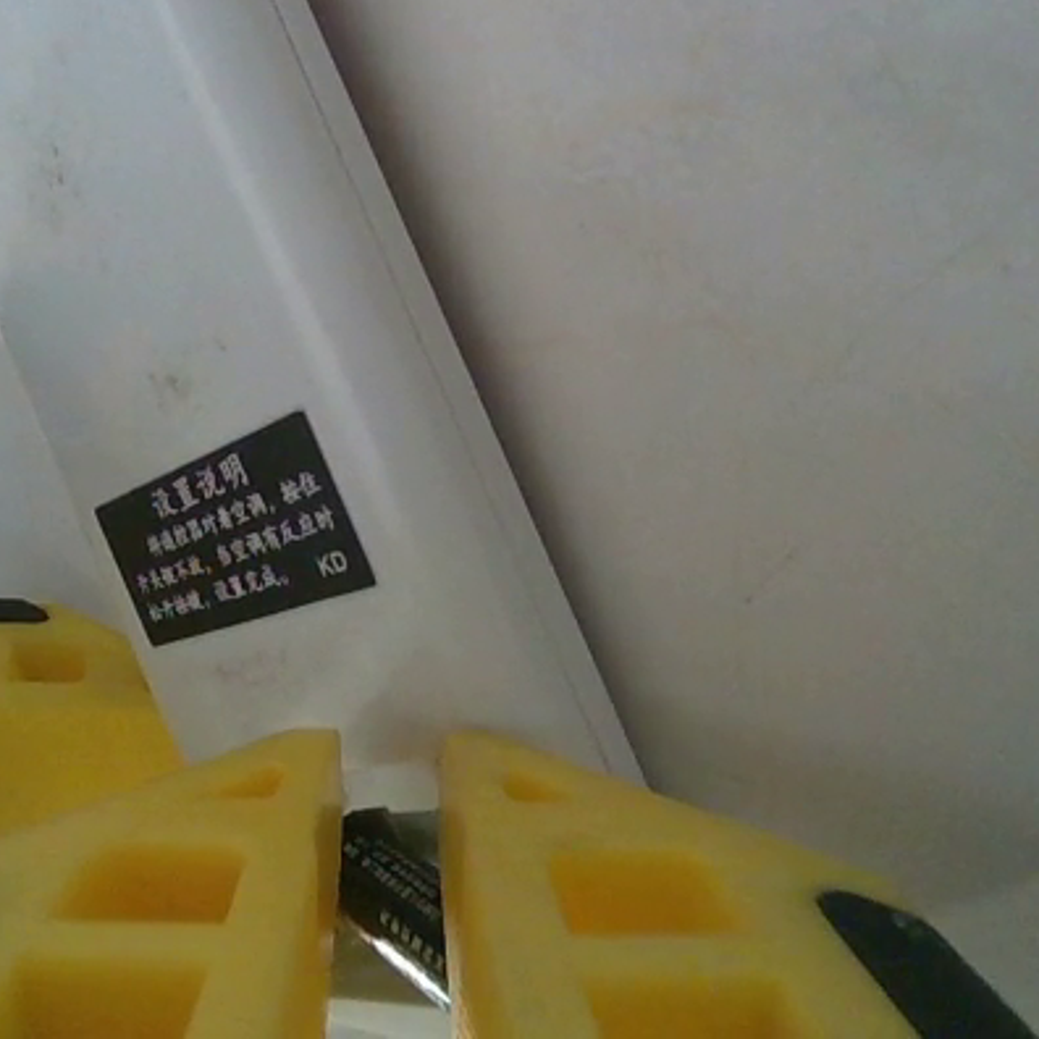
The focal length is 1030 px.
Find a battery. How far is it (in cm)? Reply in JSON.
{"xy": [389, 896], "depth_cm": 9.8}
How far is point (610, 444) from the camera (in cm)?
9.3
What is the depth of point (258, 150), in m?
0.090
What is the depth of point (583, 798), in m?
0.076
